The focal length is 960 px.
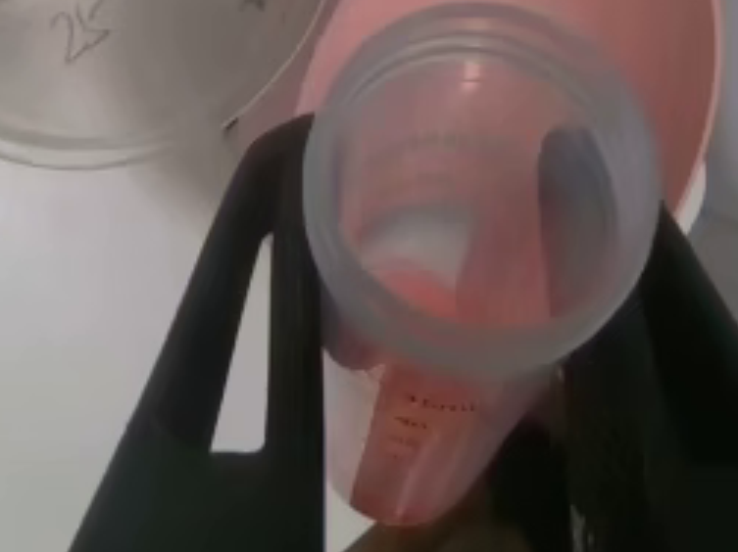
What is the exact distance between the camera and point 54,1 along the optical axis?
23.6 cm

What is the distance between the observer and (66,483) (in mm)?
299

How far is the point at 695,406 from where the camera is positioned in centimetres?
8.8

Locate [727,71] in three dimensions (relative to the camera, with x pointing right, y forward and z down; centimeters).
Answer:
(14.5, 38.1, -8.3)

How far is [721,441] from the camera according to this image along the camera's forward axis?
0.278ft

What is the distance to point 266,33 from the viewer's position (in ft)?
0.880

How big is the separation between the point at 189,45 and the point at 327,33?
71 millimetres

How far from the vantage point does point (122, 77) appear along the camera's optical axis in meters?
0.254

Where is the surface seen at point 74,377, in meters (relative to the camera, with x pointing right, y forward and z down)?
(-0.087, 0.284, 0.030)

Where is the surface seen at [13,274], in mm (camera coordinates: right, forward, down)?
(-97, 260, -1)

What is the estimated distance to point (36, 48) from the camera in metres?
0.238

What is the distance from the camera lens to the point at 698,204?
445mm

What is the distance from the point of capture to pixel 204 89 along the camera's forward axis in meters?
0.270
